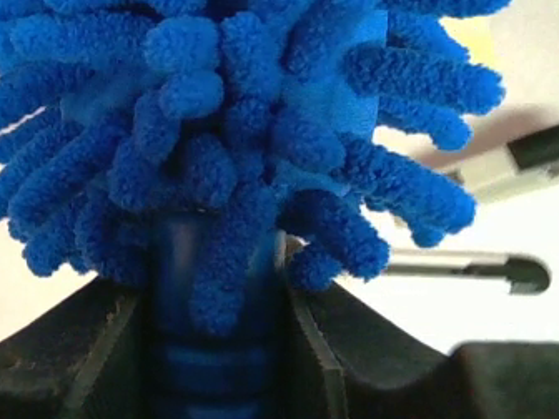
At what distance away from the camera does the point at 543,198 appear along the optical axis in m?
0.533

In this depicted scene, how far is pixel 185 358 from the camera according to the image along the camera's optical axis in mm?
104

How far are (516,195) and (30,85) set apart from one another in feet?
1.570

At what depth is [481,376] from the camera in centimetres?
4.0

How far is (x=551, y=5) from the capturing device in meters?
0.592

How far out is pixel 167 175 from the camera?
0.333 ft

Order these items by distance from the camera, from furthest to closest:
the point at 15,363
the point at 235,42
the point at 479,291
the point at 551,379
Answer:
1. the point at 479,291
2. the point at 235,42
3. the point at 15,363
4. the point at 551,379

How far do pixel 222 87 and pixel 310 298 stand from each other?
3.5 centimetres

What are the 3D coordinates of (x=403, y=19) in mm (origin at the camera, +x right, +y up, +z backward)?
(20, 32, -108)

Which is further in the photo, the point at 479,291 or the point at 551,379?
the point at 479,291

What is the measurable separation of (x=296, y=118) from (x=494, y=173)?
41.5 cm

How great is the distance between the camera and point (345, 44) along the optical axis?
100 mm

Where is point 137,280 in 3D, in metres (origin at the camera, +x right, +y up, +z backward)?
(-0.023, -0.012, -0.107)

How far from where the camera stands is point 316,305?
0.329 ft

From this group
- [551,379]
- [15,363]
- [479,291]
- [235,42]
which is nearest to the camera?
[551,379]

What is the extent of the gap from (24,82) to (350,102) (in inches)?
2.22

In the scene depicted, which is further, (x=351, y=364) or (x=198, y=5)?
(x=198, y=5)

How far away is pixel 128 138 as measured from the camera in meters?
0.104

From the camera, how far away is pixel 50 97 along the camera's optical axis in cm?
11.1

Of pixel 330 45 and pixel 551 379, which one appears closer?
pixel 551 379

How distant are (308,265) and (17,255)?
424mm

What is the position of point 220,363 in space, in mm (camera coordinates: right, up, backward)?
(-9, -24, -104)
